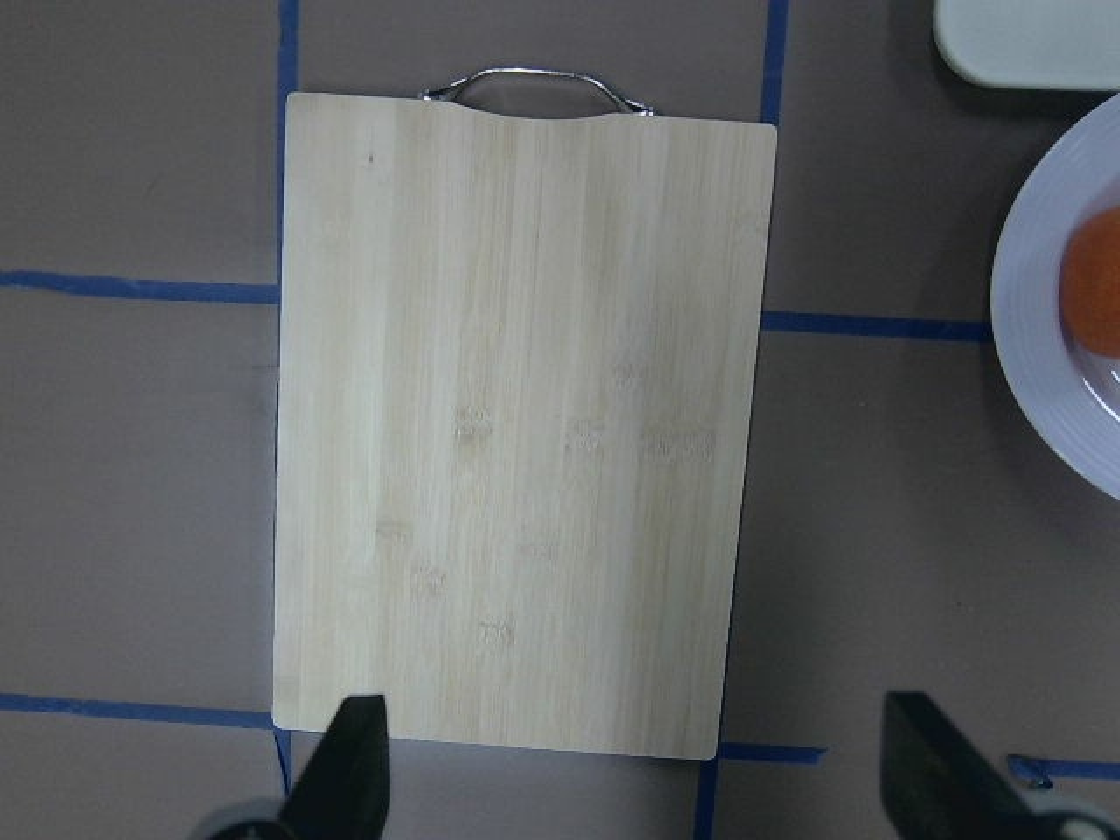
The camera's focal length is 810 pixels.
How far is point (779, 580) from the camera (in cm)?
43.8
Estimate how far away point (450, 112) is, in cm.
40.0
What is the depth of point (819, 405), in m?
0.425
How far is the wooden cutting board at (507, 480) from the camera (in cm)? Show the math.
Actual size ≈ 32.8 cm
Endpoints: (490, 742), (532, 119)
Size in pixels = √((532 - 490)² + (742 - 119)²) = 624 px
Depth = focal length · actual size / size in pixels = 810 · 32.8 / 624 = 42.6 cm
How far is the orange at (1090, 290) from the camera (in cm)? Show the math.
Actual size ≈ 6.1 cm
Endpoints: (1090, 219), (1090, 349)
Size in pixels = 349 - 219 = 130 px
Depth = focal length · actual size / size in pixels = 810 · 6.1 / 130 = 38.0 cm
